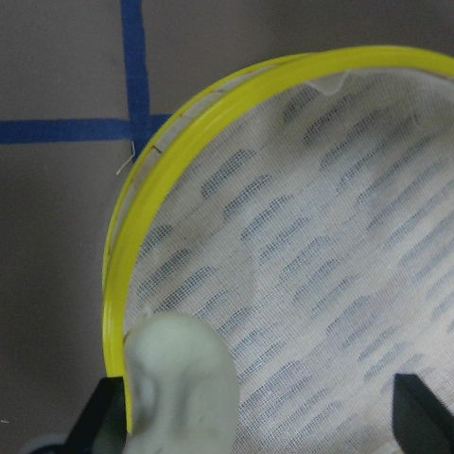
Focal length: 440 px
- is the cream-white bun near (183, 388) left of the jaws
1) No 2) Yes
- 2) Yes
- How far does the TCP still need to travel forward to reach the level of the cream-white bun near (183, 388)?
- 11 mm
